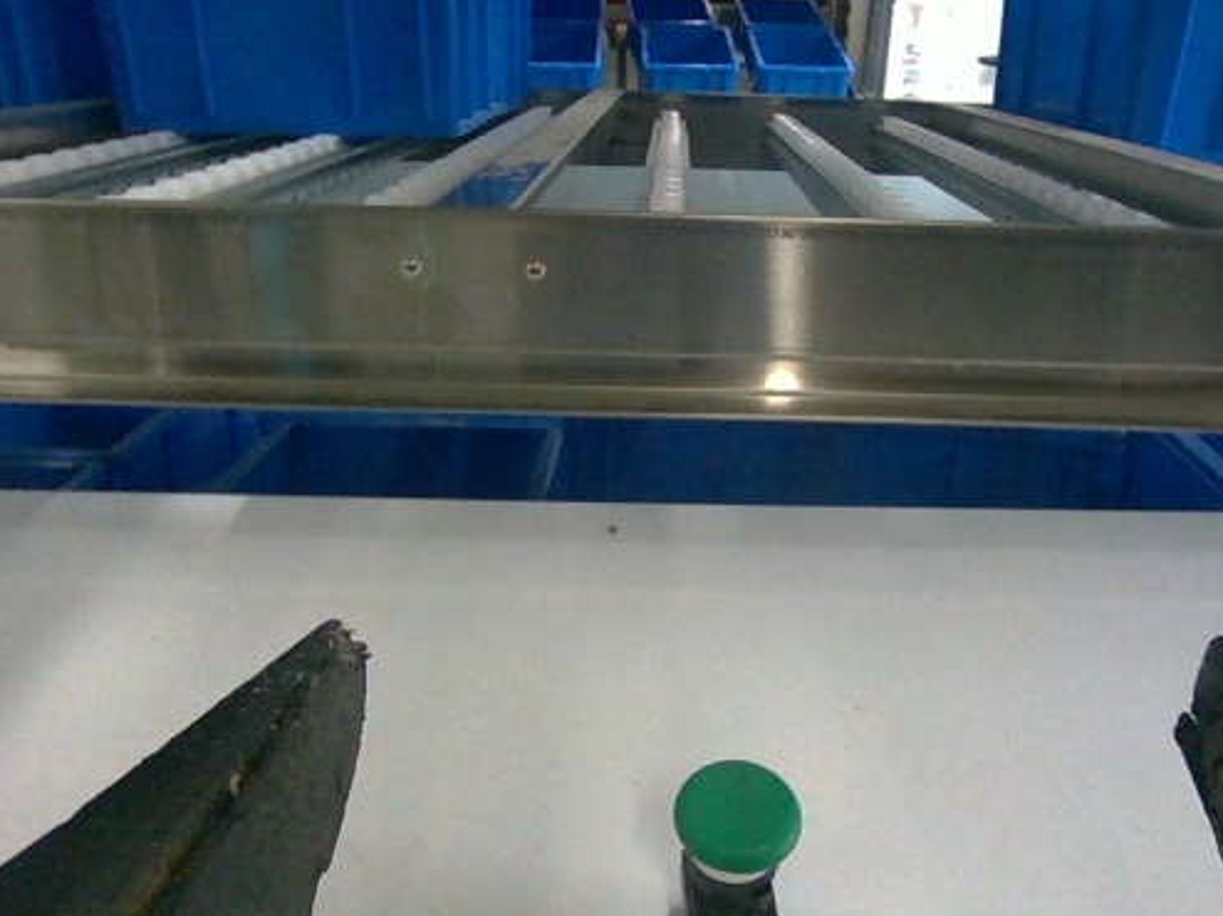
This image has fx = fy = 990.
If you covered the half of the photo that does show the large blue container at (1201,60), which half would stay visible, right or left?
left
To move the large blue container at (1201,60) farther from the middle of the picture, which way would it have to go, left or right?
right
